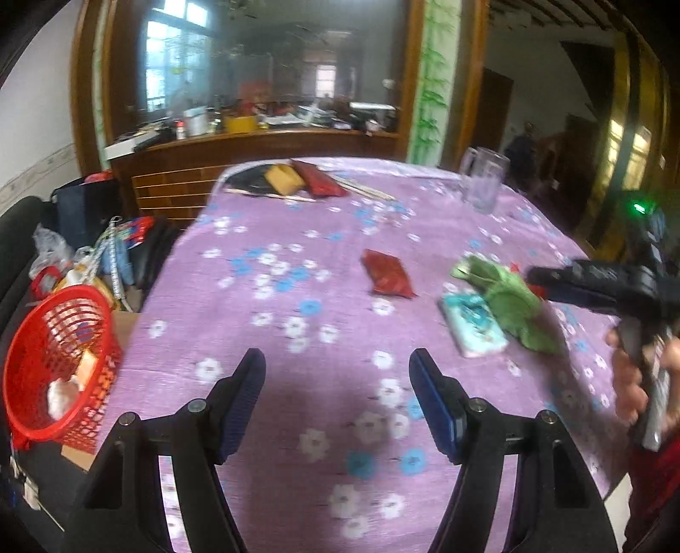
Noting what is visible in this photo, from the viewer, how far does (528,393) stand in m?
0.197

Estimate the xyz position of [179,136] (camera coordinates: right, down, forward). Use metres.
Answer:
(-0.592, -0.549, 0.724)

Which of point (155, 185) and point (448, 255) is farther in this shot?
point (155, 185)

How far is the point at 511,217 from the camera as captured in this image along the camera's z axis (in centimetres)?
55.4

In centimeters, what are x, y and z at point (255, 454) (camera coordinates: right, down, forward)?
(-6.1, 12.6, 15.5)

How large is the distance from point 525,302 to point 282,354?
0.854ft

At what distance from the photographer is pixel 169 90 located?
71.2 centimetres

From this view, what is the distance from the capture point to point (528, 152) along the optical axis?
215.3 cm

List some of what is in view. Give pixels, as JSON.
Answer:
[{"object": "red basket", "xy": [55, 362]}]

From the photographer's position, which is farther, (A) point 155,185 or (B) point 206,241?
(A) point 155,185

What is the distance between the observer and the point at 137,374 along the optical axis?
0.182 m

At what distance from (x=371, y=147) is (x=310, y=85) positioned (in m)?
0.362

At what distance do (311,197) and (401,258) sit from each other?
0.237m

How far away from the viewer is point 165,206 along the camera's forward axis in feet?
2.895

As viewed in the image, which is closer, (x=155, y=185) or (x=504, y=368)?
(x=504, y=368)

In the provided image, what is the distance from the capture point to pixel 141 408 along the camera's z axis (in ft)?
0.520

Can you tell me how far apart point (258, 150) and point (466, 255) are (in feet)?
2.405

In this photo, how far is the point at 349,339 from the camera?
246 millimetres
